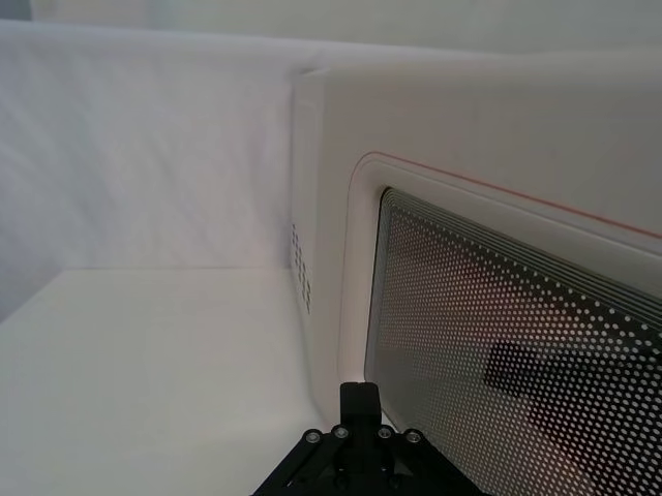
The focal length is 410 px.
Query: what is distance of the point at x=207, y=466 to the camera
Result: 26.0cm from the camera.
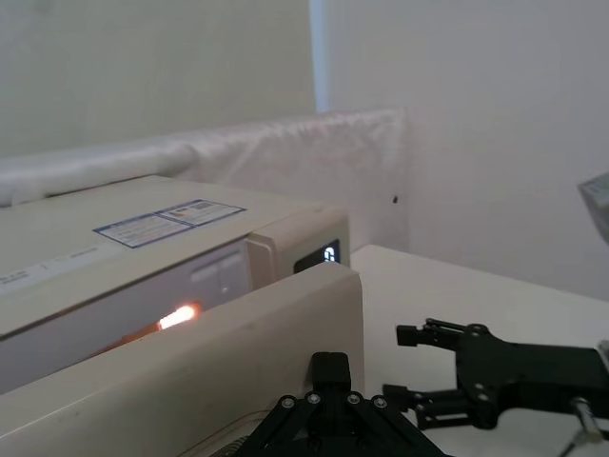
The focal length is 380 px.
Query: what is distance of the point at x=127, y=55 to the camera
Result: 52.6cm from the camera.
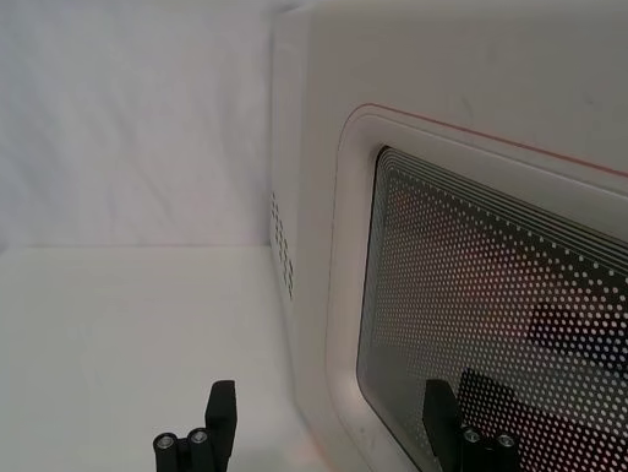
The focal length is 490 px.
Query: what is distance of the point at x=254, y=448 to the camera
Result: 28.3cm from the camera.
